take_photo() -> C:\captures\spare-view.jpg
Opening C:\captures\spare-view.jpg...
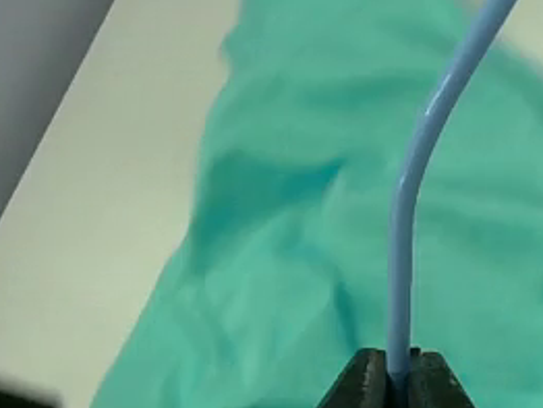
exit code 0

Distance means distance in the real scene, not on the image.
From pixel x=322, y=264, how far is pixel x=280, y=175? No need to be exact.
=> Best guess: 6 cm.
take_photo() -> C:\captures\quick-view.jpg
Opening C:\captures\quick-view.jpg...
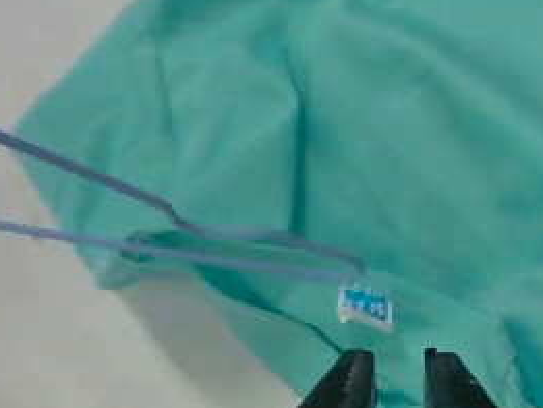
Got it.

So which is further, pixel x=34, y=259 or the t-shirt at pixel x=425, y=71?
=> The more distant is pixel x=34, y=259.
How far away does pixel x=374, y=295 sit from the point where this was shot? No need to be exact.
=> Depth: 36 cm.
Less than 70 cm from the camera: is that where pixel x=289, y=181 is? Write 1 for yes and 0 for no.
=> 1
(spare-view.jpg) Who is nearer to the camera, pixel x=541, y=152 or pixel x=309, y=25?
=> That would be pixel x=541, y=152.
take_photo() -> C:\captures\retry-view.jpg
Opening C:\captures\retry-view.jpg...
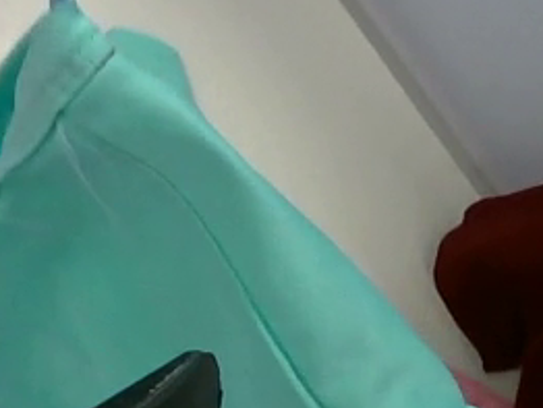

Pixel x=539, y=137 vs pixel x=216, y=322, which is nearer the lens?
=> Pixel x=216, y=322 sits closer.
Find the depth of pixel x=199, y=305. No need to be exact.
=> It's roughly 20 cm from the lens.
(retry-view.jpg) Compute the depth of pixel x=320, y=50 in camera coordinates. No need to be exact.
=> Its depth is about 71 cm.
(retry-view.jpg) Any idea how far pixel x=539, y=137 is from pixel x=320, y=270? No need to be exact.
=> Around 53 cm, point to point.
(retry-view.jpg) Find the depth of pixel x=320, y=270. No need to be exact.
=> Roughly 19 cm.
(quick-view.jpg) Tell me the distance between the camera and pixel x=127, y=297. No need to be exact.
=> The camera is 47 cm from pixel x=127, y=297.
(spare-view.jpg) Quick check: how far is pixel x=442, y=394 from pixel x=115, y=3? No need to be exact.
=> About 71 cm, straight-line.
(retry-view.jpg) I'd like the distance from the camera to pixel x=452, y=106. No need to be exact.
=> Roughly 73 cm.
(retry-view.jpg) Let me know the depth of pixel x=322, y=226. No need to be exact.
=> 64 cm.
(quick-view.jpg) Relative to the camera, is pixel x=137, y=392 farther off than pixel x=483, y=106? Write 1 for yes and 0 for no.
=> 1
